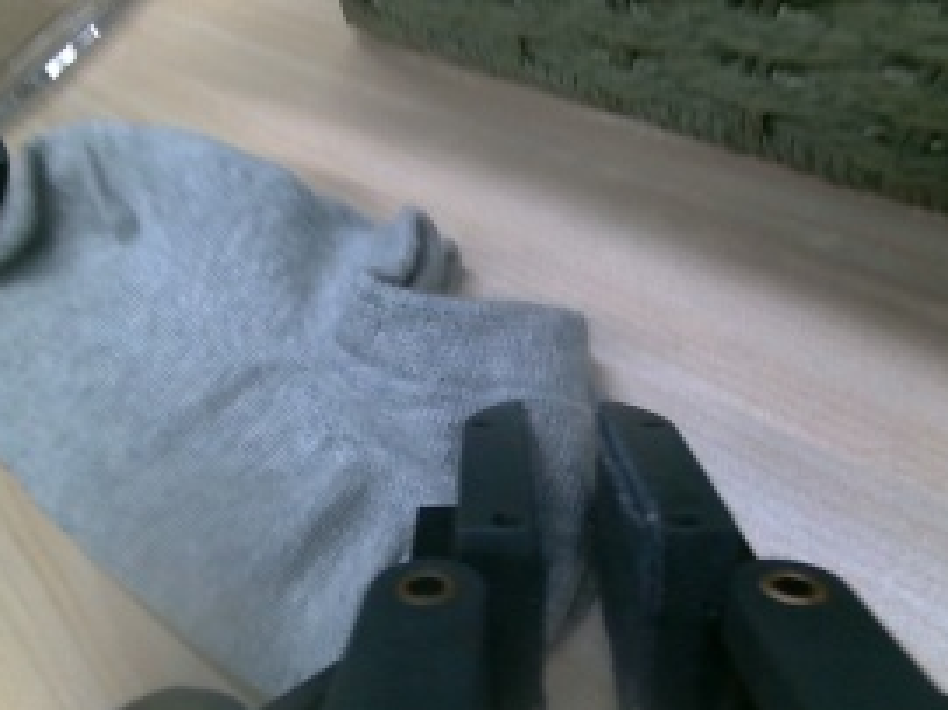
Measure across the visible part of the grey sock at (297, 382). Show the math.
Actual size ≈ 7.8 cm
Edges: (150, 605), (410, 211)
Apparent size = sqrt((410 - 150)^2 + (605 - 211)^2) = 472 px
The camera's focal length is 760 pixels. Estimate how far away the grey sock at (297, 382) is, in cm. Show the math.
Depth = focal length * actual size / apparent size = 760 * 7.8 / 472 = 12.6 cm
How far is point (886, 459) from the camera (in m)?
0.111
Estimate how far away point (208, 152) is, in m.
0.150
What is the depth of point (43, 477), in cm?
13.1
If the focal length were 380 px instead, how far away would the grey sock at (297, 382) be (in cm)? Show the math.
Depth = focal length * actual size / apparent size = 380 * 7.8 / 472 = 6.3 cm
